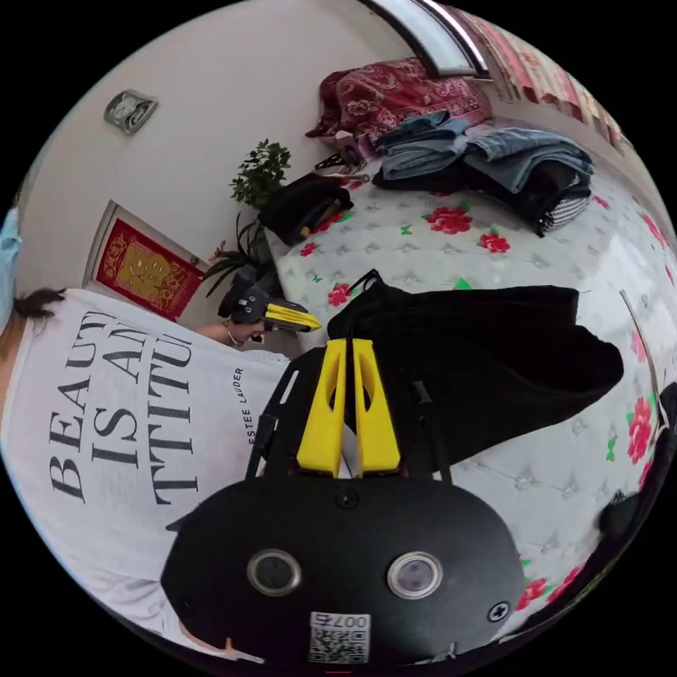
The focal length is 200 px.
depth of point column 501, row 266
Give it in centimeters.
38.1 cm
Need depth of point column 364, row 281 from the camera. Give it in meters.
0.592 m
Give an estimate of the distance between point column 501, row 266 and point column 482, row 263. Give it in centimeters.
5.0 cm
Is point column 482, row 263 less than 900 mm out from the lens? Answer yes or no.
Yes
